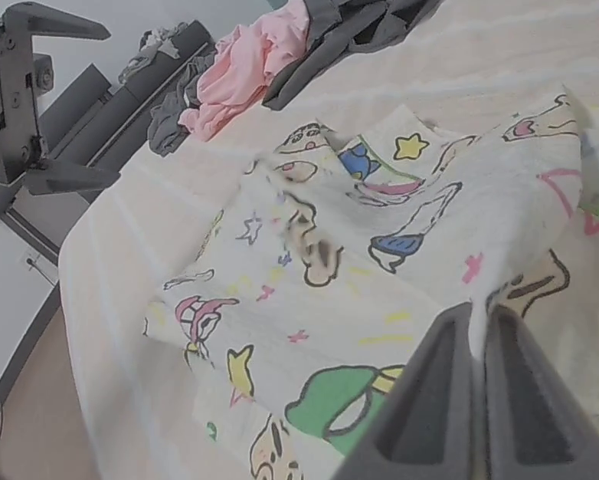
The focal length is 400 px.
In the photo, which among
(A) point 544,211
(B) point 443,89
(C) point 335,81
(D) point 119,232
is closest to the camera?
(A) point 544,211

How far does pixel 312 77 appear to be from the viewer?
476 mm

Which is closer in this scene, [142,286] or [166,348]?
[166,348]

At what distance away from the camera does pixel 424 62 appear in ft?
0.997

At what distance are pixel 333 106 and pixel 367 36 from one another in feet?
0.403

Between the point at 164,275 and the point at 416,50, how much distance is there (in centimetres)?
32.8

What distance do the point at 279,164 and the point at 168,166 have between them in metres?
0.491

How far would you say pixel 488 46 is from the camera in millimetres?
251

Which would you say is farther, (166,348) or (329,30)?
(329,30)

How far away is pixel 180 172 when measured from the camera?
0.621 meters

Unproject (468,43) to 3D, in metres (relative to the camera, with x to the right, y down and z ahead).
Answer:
(0.130, -0.156, 0.274)

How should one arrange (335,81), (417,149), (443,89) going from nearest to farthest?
(417,149)
(443,89)
(335,81)

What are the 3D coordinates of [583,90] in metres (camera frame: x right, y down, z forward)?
(0.148, -0.074, 0.164)

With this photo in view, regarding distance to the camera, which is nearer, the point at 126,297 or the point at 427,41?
the point at 427,41

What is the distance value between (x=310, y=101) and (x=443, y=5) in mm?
182

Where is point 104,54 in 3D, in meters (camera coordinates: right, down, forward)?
(-1.237, -0.980, 2.270)

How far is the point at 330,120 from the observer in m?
0.363

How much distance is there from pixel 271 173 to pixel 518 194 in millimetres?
154

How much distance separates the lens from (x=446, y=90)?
0.843ft

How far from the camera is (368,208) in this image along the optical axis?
18.5 cm

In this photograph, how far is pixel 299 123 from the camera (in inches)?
16.34

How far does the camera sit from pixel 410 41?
349 millimetres

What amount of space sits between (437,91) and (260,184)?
14.4 centimetres
